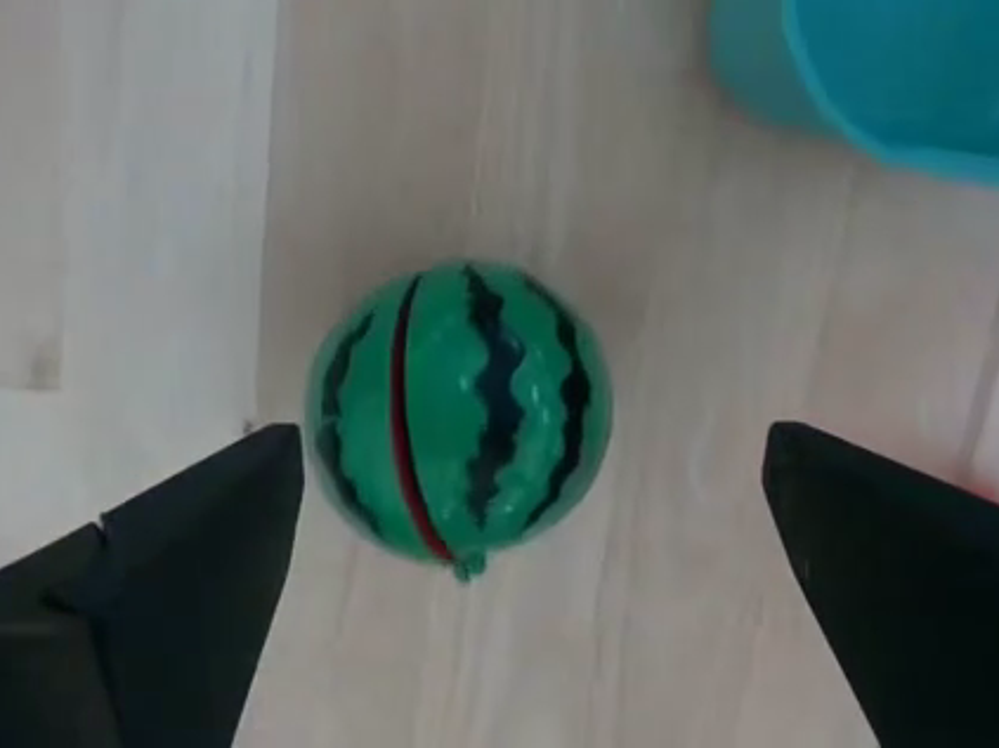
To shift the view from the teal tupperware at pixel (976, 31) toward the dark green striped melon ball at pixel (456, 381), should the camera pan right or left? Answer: left
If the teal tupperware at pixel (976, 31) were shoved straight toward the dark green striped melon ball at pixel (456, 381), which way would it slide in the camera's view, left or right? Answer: left
